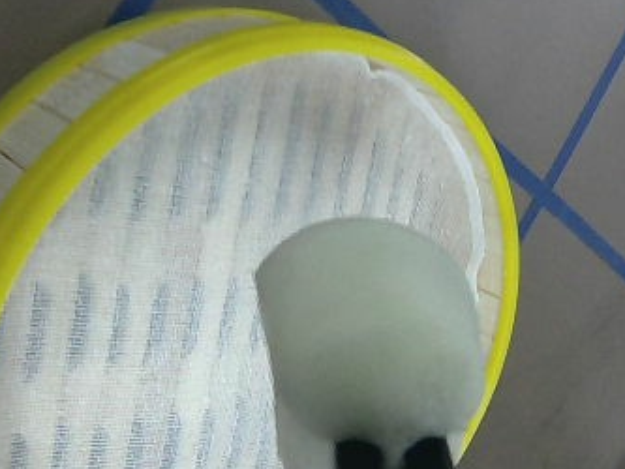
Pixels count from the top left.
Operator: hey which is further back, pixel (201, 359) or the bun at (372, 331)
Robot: pixel (201, 359)
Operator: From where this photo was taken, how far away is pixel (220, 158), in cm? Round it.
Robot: around 29 centimeters
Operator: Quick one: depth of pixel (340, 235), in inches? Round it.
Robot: around 7 inches
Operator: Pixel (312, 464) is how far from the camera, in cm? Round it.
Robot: around 16 centimeters
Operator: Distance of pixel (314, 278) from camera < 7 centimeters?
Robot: no
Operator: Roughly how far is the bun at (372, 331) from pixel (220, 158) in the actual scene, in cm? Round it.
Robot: around 15 centimeters
